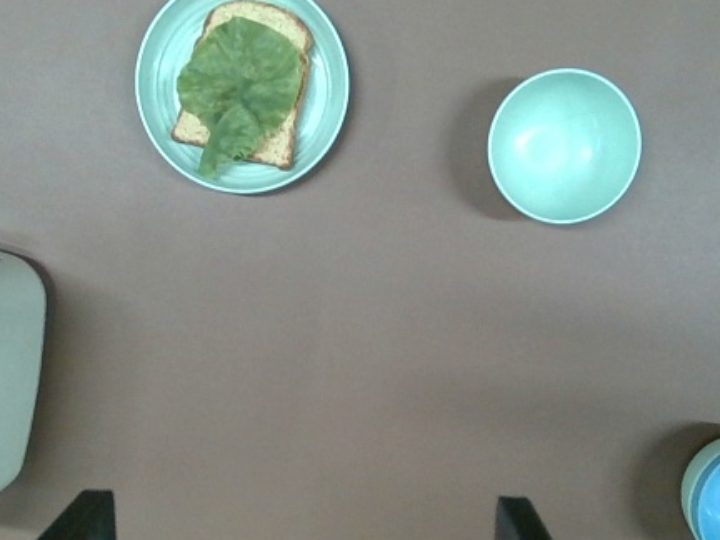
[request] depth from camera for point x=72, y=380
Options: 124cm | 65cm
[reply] 65cm
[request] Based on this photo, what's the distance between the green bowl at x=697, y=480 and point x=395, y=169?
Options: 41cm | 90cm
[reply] 41cm
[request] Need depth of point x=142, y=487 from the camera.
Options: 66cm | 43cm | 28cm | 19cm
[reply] 66cm
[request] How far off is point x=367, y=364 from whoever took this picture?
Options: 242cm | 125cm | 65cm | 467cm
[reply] 65cm
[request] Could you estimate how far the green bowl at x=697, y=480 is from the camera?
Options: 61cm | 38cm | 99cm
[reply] 61cm
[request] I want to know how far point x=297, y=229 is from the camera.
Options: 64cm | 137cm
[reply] 64cm
